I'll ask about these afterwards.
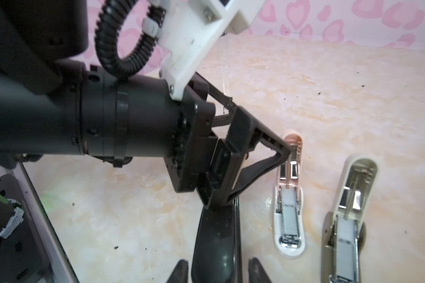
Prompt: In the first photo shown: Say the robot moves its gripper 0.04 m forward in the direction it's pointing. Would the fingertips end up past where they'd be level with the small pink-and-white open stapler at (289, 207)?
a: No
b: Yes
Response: a: No

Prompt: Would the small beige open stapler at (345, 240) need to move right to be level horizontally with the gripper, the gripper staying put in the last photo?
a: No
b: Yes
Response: a: No

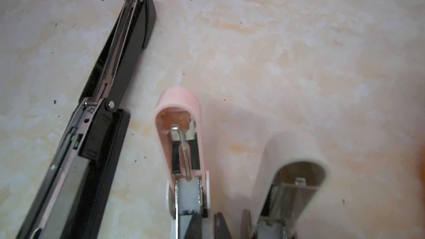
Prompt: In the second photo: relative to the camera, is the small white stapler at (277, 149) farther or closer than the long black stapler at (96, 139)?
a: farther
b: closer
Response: b: closer

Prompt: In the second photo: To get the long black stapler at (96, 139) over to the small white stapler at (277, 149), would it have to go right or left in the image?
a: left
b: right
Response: b: right

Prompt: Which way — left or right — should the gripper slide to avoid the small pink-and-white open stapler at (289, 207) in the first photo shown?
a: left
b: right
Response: a: left

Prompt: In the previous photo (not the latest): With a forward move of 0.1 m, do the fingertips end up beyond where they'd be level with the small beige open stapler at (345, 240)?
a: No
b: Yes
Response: b: Yes

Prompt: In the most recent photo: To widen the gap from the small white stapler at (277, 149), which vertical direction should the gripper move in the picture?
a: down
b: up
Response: a: down

